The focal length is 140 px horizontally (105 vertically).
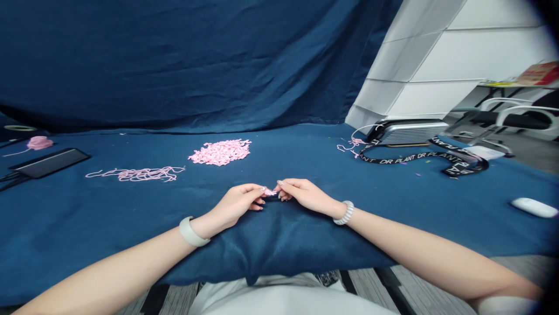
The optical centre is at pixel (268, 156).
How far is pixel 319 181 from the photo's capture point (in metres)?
0.37

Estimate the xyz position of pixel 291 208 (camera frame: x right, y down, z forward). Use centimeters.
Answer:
(4.9, 14.5, 28.9)

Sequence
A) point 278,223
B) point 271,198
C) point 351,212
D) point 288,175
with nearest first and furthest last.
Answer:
1. point 351,212
2. point 278,223
3. point 271,198
4. point 288,175

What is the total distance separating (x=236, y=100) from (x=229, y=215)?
1.882 feet

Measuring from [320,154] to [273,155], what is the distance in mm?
164

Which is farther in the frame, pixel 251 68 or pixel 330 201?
pixel 251 68

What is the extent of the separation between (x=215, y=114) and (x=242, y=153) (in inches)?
12.54

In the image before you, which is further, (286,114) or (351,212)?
(286,114)

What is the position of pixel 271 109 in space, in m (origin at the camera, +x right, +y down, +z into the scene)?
(0.013, -0.277, 0.596)

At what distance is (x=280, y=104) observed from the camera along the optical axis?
0.58 m

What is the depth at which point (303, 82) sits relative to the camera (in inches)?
20.81

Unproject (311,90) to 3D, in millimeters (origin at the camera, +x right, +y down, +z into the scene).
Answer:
(182, -369, 576)

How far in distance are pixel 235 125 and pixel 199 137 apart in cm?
18.1

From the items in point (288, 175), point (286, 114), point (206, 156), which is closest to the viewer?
point (288, 175)

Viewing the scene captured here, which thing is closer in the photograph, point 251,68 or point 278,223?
point 278,223

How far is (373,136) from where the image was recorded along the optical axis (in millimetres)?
493

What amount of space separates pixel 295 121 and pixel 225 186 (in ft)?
1.80

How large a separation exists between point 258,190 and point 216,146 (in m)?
0.32

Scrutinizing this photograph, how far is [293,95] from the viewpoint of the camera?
0.56m

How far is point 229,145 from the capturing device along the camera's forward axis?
50.6 cm

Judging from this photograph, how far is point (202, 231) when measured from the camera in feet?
0.68

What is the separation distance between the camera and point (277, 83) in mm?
538

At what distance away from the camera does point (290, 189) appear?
262mm
